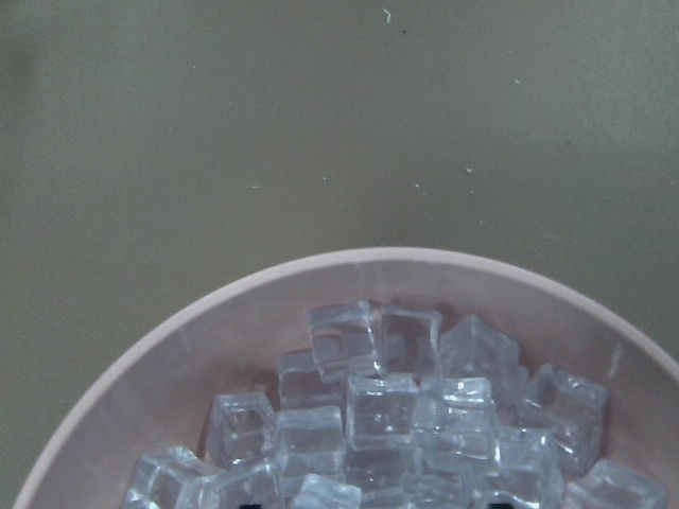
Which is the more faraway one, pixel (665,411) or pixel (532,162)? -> pixel (532,162)
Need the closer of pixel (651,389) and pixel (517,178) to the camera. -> pixel (651,389)
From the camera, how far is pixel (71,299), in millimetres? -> 224 mm
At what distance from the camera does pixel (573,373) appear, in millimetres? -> 158 mm
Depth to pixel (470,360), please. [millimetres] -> 162 mm
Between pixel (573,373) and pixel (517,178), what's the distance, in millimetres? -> 104 mm
